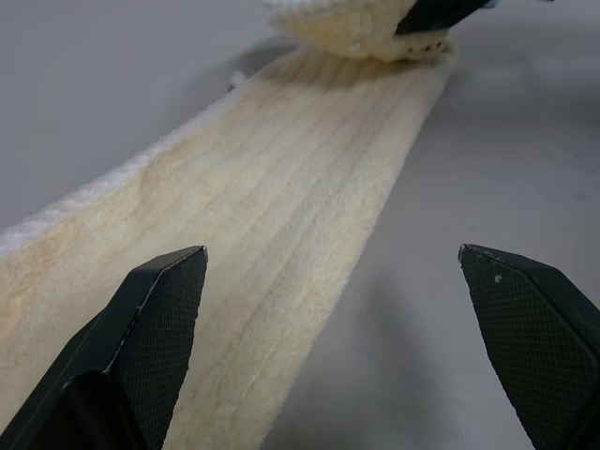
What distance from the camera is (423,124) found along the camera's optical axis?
0.698 feet

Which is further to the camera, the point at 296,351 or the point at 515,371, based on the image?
the point at 296,351

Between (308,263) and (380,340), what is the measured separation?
0.124ft

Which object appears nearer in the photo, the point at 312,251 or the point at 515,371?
the point at 515,371

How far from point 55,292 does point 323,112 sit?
162 mm

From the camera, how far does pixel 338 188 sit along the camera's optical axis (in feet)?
0.559

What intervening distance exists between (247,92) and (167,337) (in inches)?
7.83

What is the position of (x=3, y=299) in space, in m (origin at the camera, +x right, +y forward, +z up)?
(-0.110, 0.134, -0.027)

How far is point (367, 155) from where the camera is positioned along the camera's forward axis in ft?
0.623

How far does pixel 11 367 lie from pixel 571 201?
23.1 centimetres

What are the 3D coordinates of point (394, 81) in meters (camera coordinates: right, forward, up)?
(0.062, 0.243, 0.097)

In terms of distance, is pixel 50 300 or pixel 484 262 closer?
pixel 484 262

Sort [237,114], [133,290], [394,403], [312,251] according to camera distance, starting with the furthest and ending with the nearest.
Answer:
[237,114] → [312,251] → [394,403] → [133,290]

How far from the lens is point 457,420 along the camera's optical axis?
107mm

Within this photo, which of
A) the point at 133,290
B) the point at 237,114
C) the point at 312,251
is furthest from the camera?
the point at 237,114

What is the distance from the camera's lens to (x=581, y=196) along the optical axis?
0.557ft

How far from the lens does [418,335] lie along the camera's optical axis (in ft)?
0.412

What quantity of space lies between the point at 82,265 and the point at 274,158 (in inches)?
3.80

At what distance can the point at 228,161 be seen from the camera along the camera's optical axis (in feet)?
0.608

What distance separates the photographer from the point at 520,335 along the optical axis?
7.5 centimetres

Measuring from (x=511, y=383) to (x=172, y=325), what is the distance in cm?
7.3

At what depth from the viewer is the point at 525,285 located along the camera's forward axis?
7.4cm

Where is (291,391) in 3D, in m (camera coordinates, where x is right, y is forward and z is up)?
(-0.003, 0.113, -0.051)
